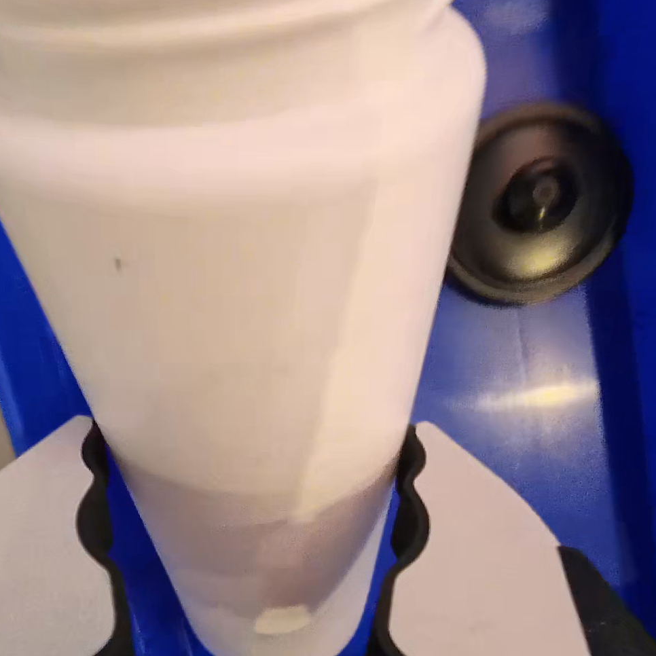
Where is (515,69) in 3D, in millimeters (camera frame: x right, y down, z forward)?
(64, -87, 234)

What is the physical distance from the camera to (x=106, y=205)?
0.206ft

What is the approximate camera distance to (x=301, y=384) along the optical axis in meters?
0.082

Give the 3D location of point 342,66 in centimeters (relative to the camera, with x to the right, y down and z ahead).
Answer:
(0.1, -2.5, 6.4)

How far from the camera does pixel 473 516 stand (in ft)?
0.310

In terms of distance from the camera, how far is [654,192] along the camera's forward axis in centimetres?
20.7

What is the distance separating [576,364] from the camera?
0.754 ft

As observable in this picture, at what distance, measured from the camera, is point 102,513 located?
9.4 centimetres

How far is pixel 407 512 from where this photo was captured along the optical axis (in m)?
0.098

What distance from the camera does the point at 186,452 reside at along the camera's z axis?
0.089 meters

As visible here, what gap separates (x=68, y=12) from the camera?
57mm
